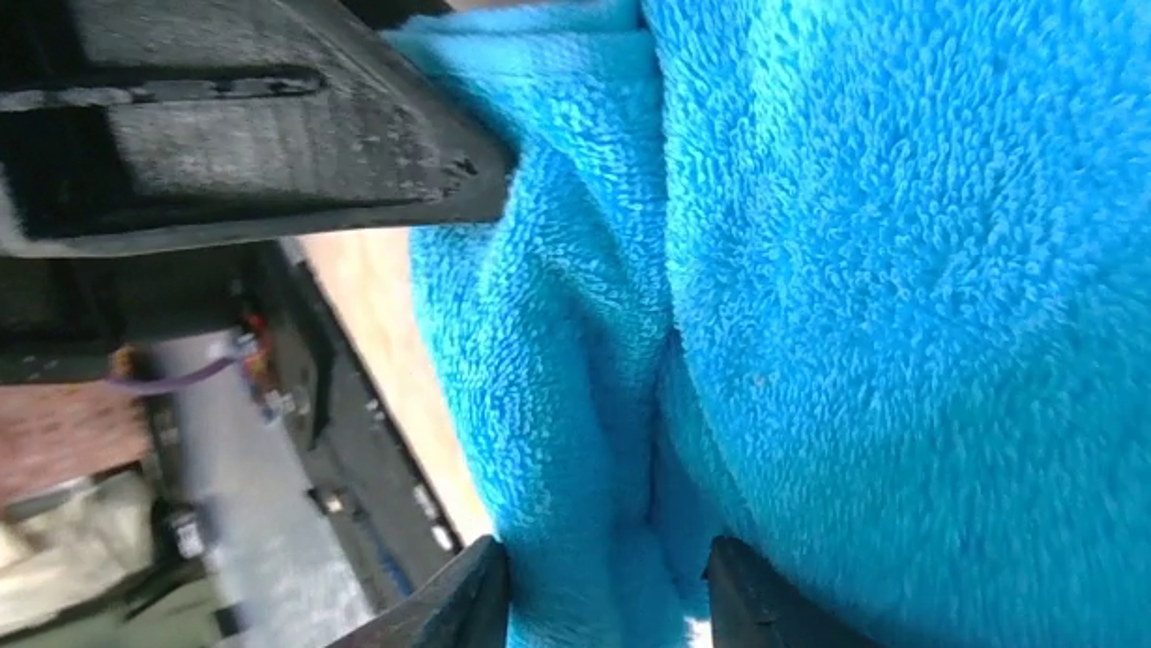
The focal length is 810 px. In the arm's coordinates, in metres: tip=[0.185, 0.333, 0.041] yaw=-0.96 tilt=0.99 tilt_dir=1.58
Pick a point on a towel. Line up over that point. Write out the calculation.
Towel: pixel (590, 454)
Going straight down, the gripper lands at: (613, 551)
Error right in the picture: about 0.003 m
Error up in the picture: about 0.022 m
Picture right, in the arm's axes = (cos(yaw), sin(yaw)) = (cos(-0.96), sin(-0.96)) = (0.574, -0.819)
Picture up, in the arm's axes = (-sin(yaw), cos(yaw)) = (0.819, 0.574)
Move = error right * picture right + error up * picture up = 0.003 * (0.574, -0.819) + 0.022 * (0.819, 0.574) = (0.020, 0.010) m
New position = tip + move = (0.185, 0.333) + (0.020, 0.010) = (0.205, 0.343) m
Length of the move = sqrt(0.020^2 + 0.010^2) = 0.022 m
Lined up before moving (within 0.02 m)? 0.022 >= 0.02, so no
